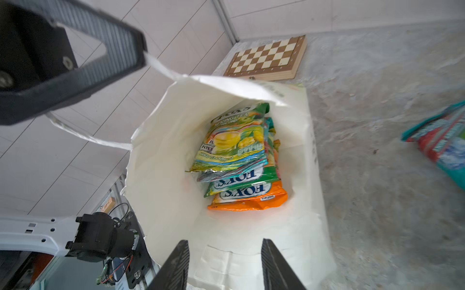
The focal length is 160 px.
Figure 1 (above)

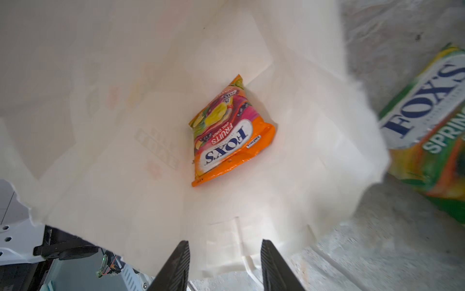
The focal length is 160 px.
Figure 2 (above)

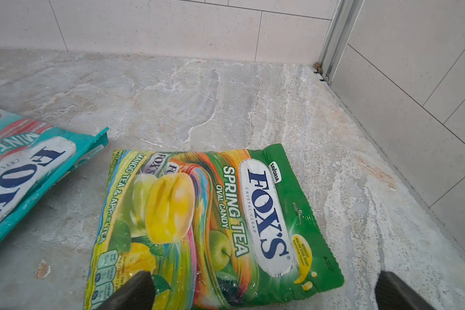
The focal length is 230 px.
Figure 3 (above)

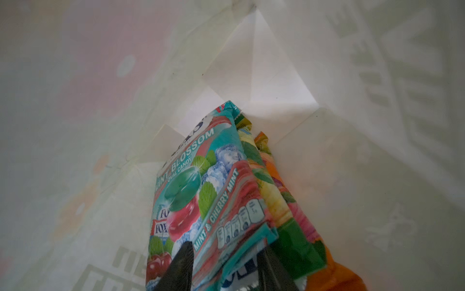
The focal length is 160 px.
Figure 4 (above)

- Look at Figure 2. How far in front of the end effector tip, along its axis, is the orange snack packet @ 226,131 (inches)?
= 6.6
